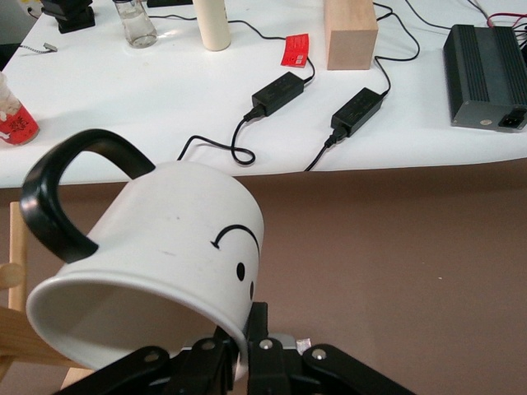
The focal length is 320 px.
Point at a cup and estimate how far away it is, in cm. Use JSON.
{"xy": [167, 275], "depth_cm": 11.4}
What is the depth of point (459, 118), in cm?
58.7
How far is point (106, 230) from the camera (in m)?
0.129
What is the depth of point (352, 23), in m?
0.643
